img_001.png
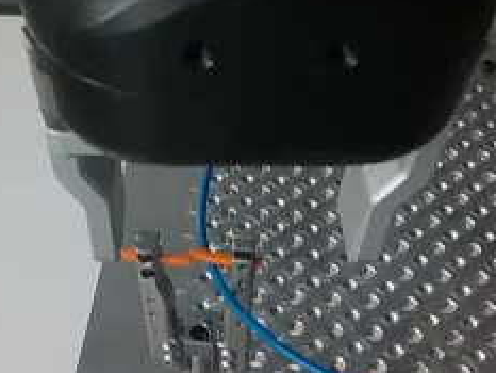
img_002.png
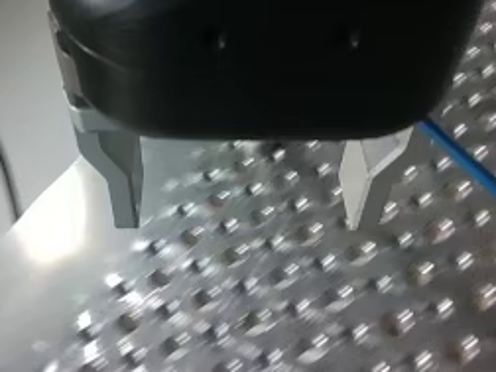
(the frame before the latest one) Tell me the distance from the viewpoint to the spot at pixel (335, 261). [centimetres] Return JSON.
{"value_cm": 37.5}
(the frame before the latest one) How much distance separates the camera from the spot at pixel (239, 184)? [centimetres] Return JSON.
{"value_cm": 41.7}
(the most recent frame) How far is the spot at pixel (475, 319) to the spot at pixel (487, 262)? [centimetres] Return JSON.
{"value_cm": 2.3}
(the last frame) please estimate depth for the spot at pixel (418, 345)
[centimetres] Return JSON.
{"value_cm": 19.1}
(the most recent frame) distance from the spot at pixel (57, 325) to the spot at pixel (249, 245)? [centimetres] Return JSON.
{"value_cm": 7.5}
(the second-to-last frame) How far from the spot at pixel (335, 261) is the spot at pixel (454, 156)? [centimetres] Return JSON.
{"value_cm": 12.4}
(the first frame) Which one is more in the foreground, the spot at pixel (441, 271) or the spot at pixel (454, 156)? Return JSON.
{"value": "spot at pixel (441, 271)"}
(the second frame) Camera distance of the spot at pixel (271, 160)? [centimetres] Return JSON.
{"value_cm": 25.2}
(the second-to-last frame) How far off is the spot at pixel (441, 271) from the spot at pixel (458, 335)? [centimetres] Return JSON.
{"value_cm": 4.1}
